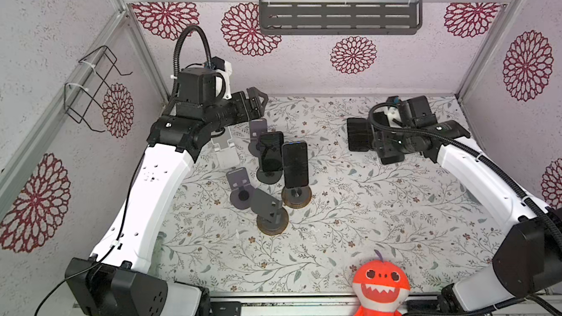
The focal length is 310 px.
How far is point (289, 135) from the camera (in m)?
1.12
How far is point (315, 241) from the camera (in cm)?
87.9
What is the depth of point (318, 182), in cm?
99.9
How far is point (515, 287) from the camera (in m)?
0.47
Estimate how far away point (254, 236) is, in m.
0.89
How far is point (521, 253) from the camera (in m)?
0.44
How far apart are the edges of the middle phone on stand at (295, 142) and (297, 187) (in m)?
0.14
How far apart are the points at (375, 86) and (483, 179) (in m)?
0.80
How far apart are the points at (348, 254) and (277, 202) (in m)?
0.24
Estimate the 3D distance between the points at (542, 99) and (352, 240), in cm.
67.1
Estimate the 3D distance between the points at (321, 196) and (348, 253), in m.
0.19
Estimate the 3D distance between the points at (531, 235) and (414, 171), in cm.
60.9
